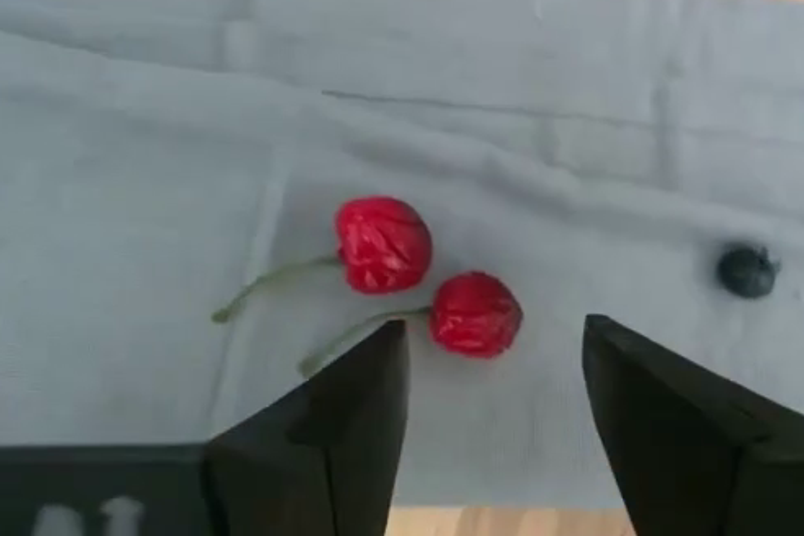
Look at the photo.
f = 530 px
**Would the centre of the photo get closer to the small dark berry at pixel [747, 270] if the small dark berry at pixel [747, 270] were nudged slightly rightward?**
no

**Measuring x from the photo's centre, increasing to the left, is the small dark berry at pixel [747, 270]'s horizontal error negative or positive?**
negative

